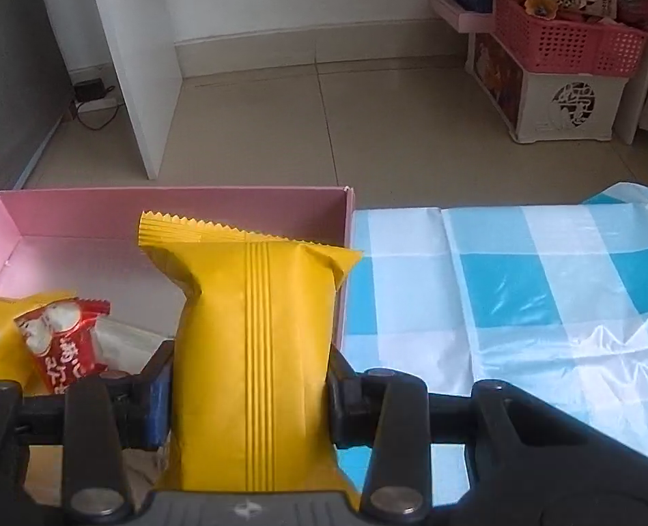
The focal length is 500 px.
### Seen from the camera, which is farther off, the surface at (250, 69) or the surface at (440, 262)?
surface at (250, 69)

### checking depth order, the surface at (466, 132) or the surface at (466, 74) nearer the camera?
surface at (466, 132)

### depth of the surface at (382, 58)
Give it in mm. No need to be exact.
1181

### From the camera, how far is the surface at (233, 108), in mm? No need to be exact.
1057

